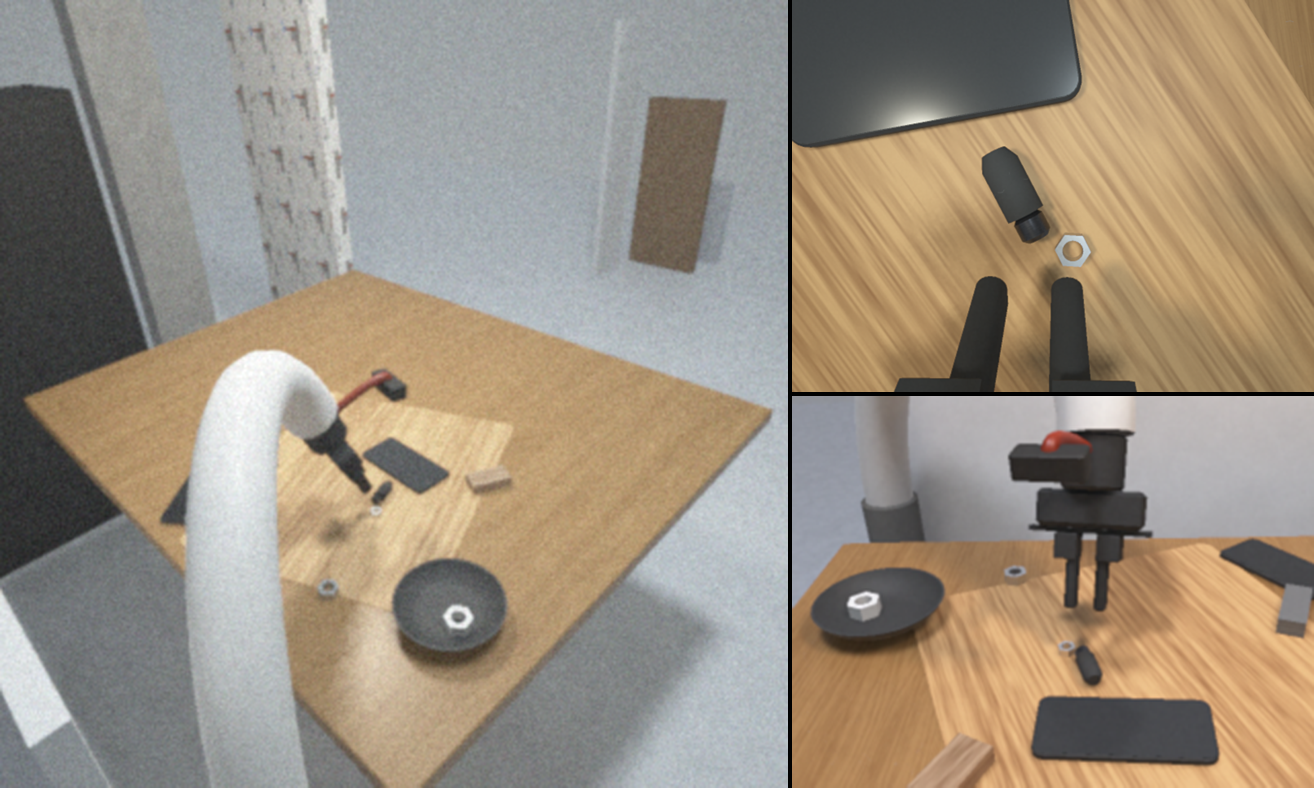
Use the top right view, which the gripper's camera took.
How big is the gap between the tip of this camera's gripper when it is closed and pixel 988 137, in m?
0.088

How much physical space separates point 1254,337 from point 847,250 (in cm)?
22.6

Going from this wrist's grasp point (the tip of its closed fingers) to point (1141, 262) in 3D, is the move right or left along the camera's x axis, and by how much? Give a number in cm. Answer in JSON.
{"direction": "right", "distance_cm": 5.7}

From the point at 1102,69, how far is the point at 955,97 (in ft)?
0.252

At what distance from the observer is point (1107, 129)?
0.202m

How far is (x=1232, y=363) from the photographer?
0.689ft

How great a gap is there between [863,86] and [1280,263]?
0.771 feet

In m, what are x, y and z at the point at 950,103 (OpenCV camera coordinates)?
(-0.052, -0.047, 0.195)

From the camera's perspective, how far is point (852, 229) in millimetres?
209

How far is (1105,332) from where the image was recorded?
210mm

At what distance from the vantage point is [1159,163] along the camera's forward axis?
0.665 feet

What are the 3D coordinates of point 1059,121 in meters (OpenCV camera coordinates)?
(0.003, -0.039, 0.202)

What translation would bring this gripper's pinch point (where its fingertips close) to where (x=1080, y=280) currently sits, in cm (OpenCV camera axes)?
(2.5, 0.6, 5.2)

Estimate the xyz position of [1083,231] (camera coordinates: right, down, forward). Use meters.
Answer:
(0.016, 0.019, 0.206)

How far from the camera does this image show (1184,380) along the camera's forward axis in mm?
211

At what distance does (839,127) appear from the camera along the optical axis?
197mm

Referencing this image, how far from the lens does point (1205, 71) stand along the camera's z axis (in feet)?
0.652

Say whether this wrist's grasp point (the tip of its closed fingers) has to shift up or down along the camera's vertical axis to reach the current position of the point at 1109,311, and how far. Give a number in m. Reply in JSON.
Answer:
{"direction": "down", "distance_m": 0.023}

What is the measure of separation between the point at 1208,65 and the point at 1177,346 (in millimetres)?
150

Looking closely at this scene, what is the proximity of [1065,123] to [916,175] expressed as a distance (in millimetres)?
84

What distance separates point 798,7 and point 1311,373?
32.9cm

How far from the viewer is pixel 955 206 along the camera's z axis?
8.14 inches
